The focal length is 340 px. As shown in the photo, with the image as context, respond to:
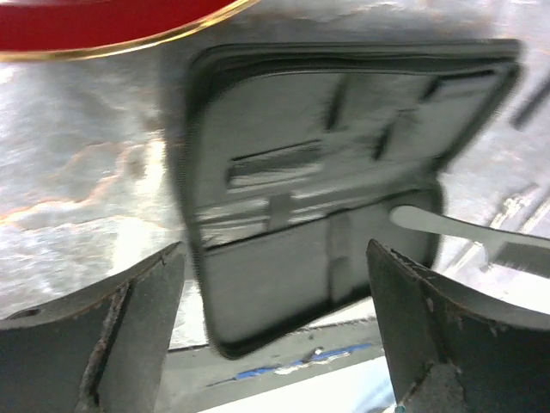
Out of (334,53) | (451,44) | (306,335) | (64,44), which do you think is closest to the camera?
(64,44)

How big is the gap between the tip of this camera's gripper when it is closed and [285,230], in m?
0.083

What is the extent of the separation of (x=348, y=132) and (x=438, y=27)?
8.6cm

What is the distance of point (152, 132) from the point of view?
159 millimetres

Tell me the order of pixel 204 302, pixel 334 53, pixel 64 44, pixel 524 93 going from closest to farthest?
pixel 64 44, pixel 334 53, pixel 204 302, pixel 524 93

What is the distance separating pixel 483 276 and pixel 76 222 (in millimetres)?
625

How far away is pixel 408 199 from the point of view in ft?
0.927

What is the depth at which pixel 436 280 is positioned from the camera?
0.320 ft

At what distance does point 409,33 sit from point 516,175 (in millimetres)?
284

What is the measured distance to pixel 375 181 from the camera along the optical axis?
24.8cm

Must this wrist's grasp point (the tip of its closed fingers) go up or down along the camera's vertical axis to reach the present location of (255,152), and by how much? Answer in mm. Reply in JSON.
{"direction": "up", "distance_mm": 47}

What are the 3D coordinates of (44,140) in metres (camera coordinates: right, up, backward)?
(-0.099, 0.028, -0.140)

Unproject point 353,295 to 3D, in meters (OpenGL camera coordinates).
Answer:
(0.070, -0.083, -0.319)

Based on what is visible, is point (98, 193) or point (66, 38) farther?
point (98, 193)

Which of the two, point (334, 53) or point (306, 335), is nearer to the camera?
point (334, 53)

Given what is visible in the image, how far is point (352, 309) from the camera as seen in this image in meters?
0.396

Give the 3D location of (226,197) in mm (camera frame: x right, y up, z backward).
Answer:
(-30, 6, -190)

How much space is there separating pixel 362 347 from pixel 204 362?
26.5cm

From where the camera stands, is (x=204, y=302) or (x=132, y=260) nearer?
(x=132, y=260)

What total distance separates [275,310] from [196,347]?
0.079 meters

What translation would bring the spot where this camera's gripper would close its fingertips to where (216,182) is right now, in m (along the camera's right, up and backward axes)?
(-0.032, 0.032, -0.028)

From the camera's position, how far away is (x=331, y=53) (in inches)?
5.91

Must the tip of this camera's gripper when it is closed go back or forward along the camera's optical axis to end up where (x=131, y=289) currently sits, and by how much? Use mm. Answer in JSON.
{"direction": "back", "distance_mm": 55}

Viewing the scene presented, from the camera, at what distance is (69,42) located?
0.108 metres

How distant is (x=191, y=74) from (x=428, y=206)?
235 millimetres

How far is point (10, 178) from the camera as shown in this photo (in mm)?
142

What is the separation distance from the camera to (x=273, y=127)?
0.167m
